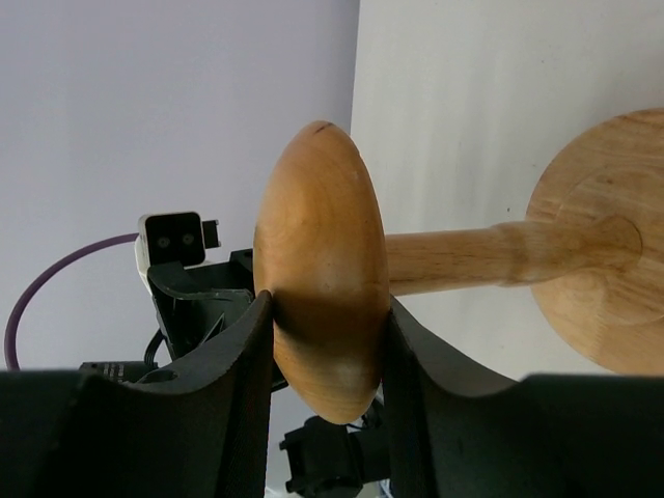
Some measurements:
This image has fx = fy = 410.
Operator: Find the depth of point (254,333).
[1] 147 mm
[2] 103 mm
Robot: 2
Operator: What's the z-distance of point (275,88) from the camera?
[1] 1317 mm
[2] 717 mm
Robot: 2
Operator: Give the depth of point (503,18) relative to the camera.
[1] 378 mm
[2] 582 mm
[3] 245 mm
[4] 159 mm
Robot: 1
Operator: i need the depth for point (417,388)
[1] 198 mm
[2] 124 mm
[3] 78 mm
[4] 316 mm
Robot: 3
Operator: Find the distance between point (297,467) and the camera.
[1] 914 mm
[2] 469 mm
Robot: 2
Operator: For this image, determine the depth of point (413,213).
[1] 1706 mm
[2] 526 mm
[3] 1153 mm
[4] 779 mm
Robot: 2
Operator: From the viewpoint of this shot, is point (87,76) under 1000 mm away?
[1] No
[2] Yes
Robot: 2
